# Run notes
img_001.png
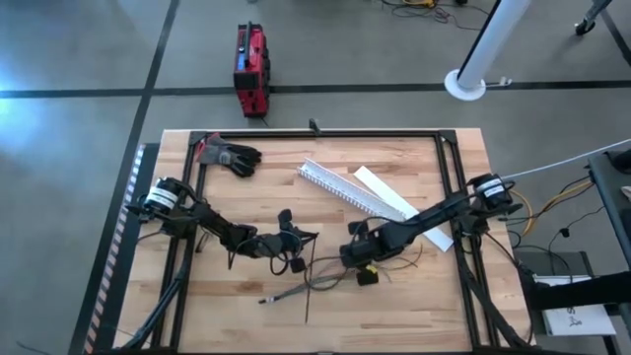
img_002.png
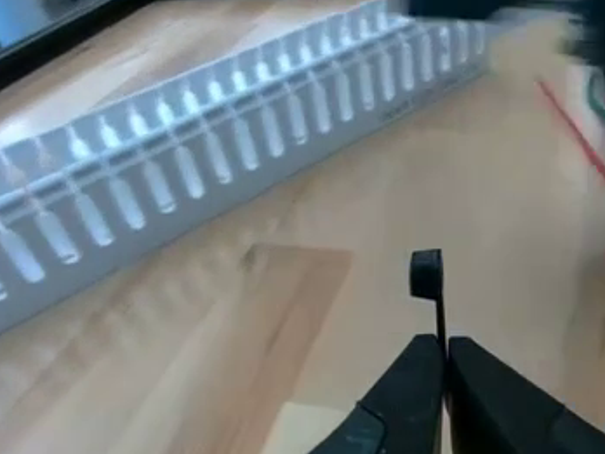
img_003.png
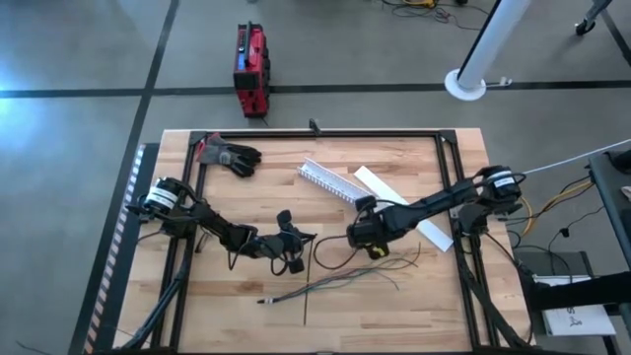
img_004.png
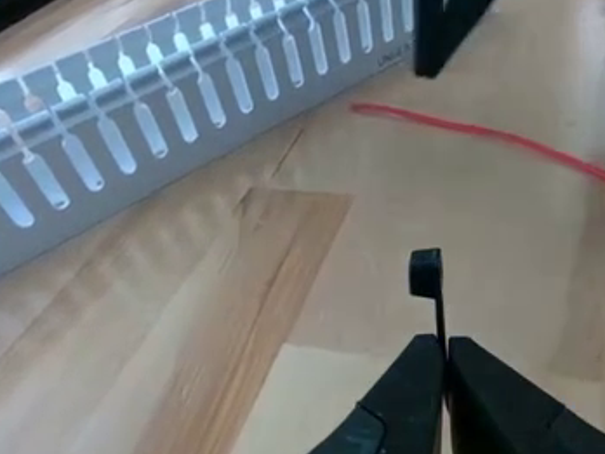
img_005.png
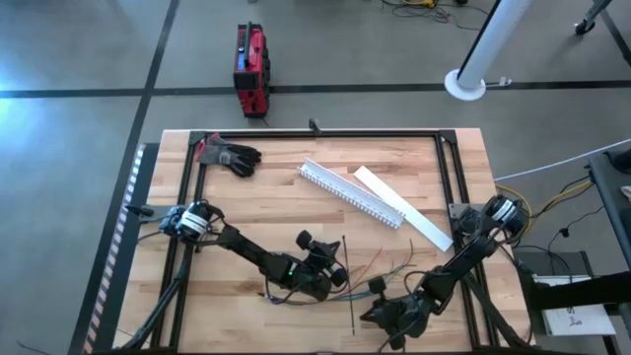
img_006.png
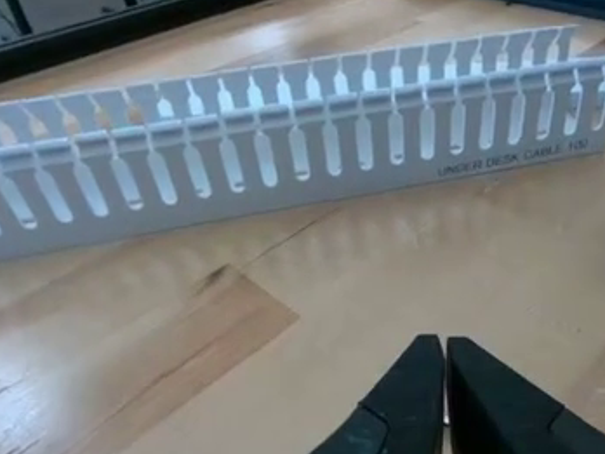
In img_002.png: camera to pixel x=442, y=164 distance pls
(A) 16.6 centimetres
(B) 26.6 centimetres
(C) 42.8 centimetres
B
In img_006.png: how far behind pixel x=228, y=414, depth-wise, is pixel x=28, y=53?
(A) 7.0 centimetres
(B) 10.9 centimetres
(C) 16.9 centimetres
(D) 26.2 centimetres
D
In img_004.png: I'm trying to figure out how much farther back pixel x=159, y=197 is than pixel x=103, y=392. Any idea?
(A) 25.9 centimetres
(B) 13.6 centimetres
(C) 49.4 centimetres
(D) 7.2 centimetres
D
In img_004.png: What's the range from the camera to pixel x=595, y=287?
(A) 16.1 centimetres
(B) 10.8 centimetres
A
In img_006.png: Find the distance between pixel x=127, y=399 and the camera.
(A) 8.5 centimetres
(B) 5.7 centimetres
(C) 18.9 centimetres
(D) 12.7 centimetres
C
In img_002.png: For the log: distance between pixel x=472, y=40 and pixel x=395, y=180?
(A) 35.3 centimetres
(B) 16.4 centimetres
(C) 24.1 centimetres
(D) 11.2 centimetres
D
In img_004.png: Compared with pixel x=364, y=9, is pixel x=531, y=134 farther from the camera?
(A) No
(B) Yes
A
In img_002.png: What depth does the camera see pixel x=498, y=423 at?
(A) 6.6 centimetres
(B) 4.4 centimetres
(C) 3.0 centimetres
A
